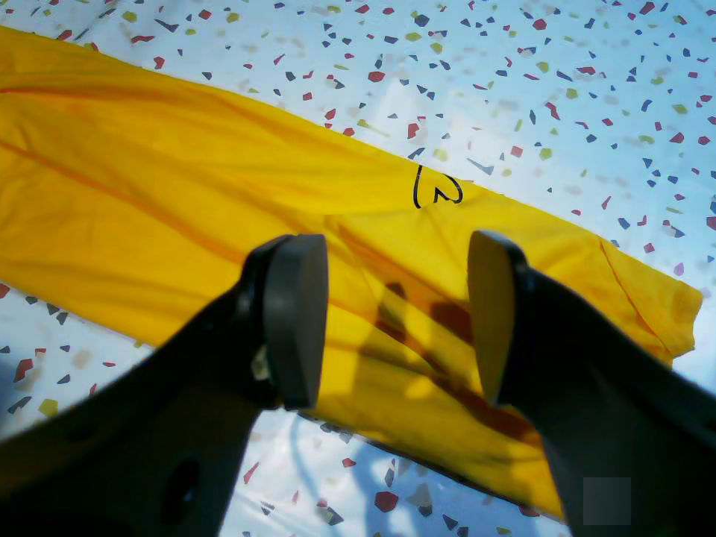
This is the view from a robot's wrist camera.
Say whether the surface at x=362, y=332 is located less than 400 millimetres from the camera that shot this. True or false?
True.

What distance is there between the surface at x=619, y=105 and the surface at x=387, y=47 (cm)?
22.3

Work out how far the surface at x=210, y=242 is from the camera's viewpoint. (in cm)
32.2

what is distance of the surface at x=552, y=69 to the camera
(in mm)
373

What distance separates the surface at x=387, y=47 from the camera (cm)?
38.3

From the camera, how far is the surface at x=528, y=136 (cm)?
35.0

